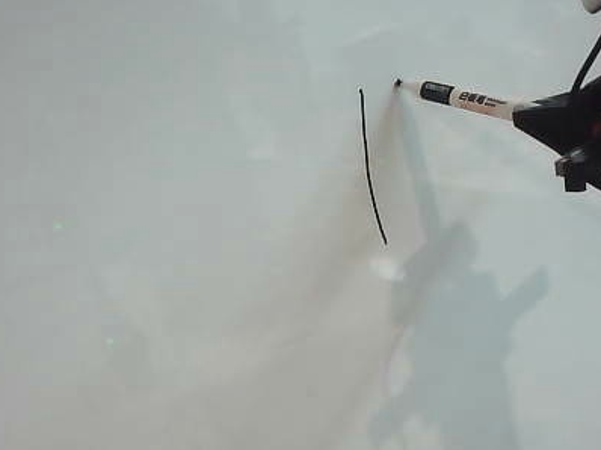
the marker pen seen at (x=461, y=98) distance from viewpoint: 548 millimetres
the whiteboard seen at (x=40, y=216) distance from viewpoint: 508 millimetres
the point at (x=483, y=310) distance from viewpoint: 625 millimetres
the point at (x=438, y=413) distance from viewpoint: 626 millimetres
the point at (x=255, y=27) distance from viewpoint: 535 millimetres
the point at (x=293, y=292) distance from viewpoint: 571 millimetres
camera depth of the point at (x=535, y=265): 633 millimetres
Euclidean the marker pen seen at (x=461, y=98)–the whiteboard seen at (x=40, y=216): 333 millimetres
